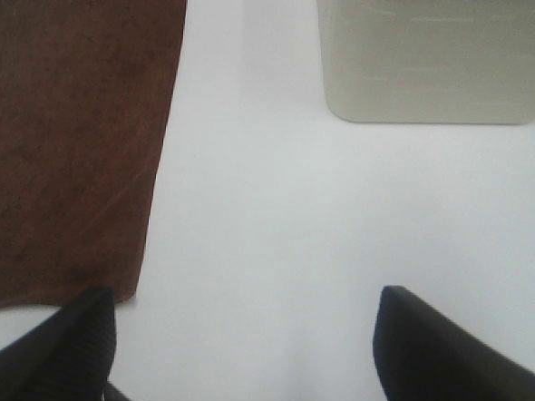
The side-to-side move that centers the gripper on the beige bin at (x=404, y=61) is 14.0 cm to the right.
Counting only the direction the gripper points, the beige bin at (x=404, y=61) is ahead of the jaw tips by 29.4 cm.
In the tool frame, the beige bin at (x=404, y=61)'s up/down displacement from the approach line is 4.6 cm up.
